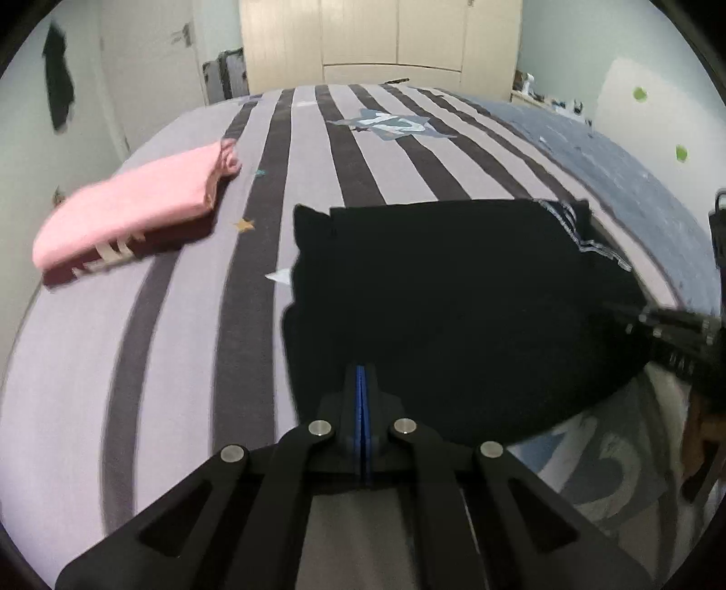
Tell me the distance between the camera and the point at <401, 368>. Around 15.2cm.
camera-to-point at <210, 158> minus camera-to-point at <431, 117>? Around -22.4cm.
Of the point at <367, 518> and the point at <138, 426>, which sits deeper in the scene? The point at <138, 426>.
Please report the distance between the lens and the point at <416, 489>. Around 5.4cm.
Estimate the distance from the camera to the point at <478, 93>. Around 121.8cm.
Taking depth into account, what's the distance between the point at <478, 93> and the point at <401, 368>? Around 178.3cm.
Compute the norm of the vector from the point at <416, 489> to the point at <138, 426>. Around 18.1cm.
